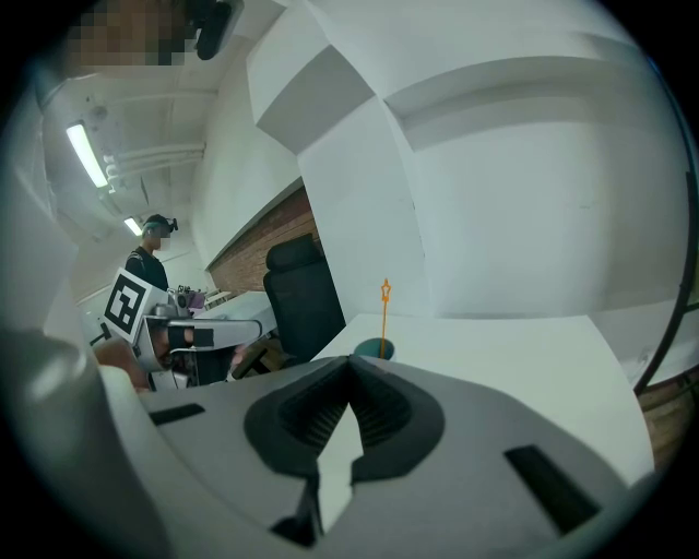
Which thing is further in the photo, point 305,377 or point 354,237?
point 354,237

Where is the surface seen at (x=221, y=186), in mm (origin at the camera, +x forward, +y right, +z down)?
(1329, -1322, -917)

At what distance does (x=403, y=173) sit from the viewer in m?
0.40

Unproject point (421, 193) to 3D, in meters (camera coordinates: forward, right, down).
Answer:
(0.497, 0.245, -0.273)

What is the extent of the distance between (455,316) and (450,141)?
681mm

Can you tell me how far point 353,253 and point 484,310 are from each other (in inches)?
22.80

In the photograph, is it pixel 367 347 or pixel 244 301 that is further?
pixel 244 301

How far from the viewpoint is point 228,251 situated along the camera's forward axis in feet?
7.02

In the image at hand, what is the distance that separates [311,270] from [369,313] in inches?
15.96

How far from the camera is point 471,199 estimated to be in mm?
457

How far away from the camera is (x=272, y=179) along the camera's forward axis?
2.715 feet

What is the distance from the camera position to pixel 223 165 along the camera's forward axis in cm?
118.4

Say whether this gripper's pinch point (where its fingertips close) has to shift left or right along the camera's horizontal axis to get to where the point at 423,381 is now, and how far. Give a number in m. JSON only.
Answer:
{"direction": "right", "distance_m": 0.041}

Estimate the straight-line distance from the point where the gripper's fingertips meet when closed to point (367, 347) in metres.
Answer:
0.22

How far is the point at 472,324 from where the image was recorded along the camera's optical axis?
393 millimetres

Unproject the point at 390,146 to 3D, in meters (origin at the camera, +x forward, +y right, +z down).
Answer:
(0.393, 0.119, -0.365)

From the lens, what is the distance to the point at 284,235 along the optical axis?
1.17m

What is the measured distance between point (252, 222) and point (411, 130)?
129.4 cm

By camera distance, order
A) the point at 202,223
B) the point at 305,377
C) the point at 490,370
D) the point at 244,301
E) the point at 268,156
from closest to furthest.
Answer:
the point at 305,377, the point at 490,370, the point at 268,156, the point at 244,301, the point at 202,223

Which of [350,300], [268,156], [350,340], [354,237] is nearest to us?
[350,340]

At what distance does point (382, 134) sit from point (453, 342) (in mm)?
608

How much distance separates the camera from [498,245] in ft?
1.47

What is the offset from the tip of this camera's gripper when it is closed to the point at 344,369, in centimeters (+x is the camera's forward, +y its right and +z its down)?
(-0.7, 0.4, 1.0)

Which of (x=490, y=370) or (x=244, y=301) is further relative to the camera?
(x=244, y=301)

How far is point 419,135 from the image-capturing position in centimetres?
46.6

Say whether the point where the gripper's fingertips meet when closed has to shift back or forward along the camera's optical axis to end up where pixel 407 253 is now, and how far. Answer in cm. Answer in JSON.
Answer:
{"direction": "forward", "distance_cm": 37.6}

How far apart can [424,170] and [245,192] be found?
4.034ft
